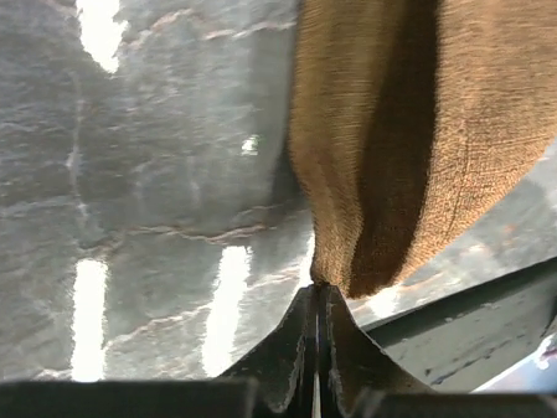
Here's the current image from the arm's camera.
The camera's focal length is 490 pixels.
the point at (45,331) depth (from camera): 0.12 m
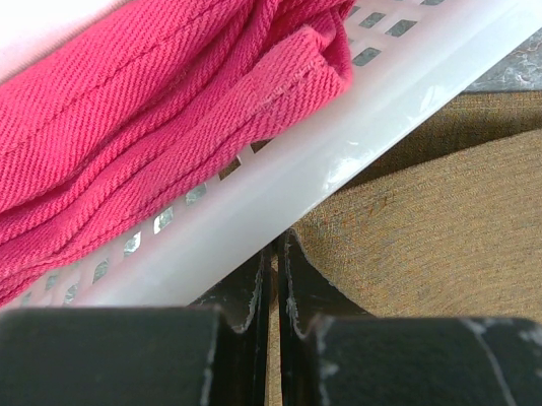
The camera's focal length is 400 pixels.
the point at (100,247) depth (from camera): 0.11 m
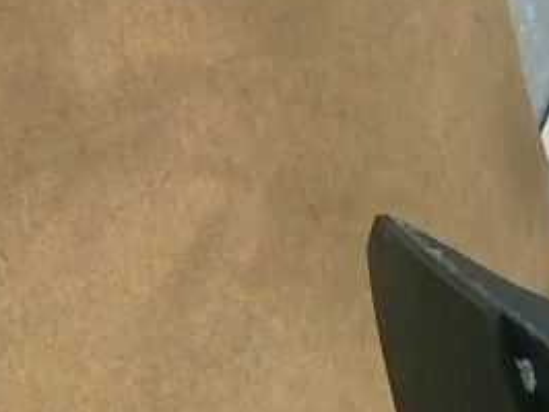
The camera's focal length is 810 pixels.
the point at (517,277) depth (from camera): 0.59 m
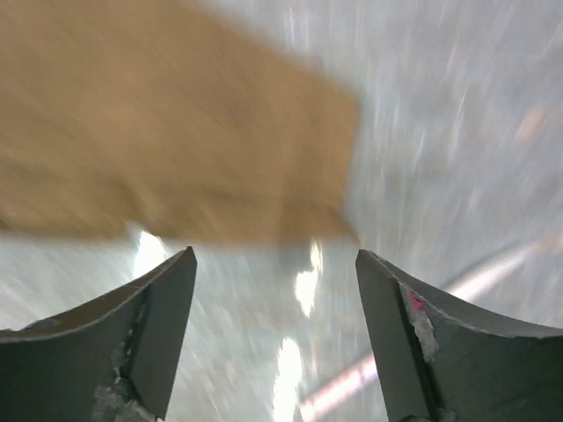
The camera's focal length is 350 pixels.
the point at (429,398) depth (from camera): 0.08 m
